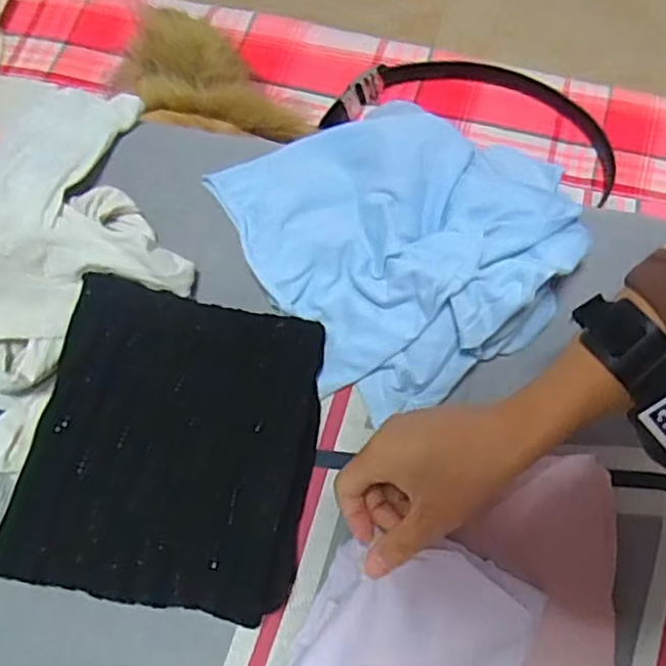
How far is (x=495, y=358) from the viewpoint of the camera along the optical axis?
1.592ft

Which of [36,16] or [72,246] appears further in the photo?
[36,16]

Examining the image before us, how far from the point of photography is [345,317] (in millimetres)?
469

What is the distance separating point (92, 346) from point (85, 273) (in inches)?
2.18

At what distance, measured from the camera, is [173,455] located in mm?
420

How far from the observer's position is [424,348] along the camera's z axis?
1.482 ft

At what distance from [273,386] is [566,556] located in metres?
0.229

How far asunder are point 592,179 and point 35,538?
72.3 cm

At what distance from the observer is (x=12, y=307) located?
452mm

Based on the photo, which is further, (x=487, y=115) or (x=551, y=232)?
(x=487, y=115)

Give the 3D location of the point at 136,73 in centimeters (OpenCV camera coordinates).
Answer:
(-22.0, -30.0, 76.6)

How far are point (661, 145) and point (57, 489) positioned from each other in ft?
2.587

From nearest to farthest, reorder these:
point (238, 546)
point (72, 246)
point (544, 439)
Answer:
point (544, 439) → point (238, 546) → point (72, 246)

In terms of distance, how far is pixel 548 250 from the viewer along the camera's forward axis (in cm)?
44.6

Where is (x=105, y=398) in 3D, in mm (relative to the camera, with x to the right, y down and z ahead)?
(-137, 39, 426)

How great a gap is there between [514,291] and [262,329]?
6.87 inches

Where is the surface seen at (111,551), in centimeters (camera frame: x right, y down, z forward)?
(-12.6, 12.7, 40.7)

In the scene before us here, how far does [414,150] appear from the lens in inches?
18.92

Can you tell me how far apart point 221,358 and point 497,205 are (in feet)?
0.723

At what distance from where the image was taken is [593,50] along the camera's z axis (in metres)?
1.442

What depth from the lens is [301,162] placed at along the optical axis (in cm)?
50.7

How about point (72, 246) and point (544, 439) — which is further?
point (72, 246)

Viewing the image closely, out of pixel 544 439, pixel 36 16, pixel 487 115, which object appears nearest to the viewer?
pixel 544 439
